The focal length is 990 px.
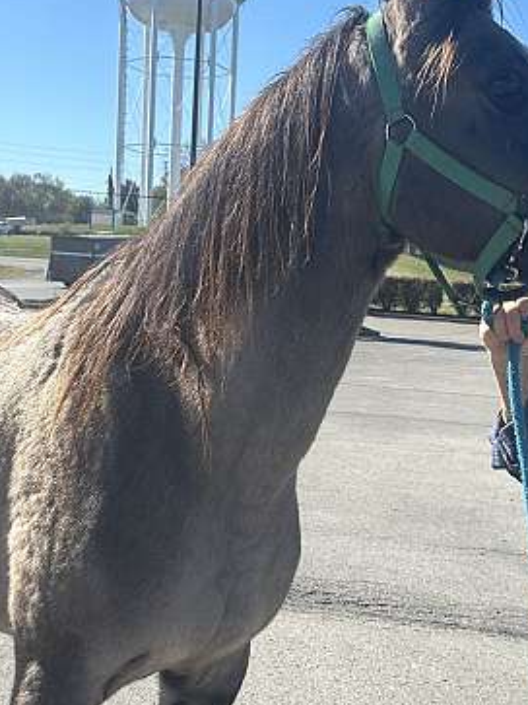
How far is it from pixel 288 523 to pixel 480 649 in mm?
2828

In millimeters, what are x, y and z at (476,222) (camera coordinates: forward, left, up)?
(1847, -398, 243)

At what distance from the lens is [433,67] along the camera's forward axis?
1.82m

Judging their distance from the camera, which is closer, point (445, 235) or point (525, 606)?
point (445, 235)

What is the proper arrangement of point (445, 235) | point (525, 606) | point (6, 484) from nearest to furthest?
point (445, 235), point (6, 484), point (525, 606)

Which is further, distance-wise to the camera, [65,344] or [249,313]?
[65,344]

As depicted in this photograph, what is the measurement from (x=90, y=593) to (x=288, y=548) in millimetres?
490

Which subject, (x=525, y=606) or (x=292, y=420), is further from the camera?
(x=525, y=606)

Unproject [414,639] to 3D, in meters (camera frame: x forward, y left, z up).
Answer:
(4.78, -0.74, -1.40)

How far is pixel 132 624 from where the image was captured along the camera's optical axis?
2.04 m

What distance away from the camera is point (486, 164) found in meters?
1.82

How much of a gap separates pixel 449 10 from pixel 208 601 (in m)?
1.27

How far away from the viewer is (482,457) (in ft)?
29.4

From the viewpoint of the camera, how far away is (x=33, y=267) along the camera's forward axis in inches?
1444

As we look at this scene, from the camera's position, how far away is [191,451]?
204cm

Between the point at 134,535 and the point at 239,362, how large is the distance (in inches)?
16.2

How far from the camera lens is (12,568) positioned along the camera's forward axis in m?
2.20

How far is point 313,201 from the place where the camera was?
1904 mm

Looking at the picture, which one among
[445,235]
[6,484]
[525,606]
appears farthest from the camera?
[525,606]

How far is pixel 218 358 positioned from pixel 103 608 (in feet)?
1.85

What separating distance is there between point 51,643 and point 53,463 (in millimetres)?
381

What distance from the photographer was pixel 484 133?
1.82m

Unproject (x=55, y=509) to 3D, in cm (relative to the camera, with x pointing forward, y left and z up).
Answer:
(212, 44, -33)
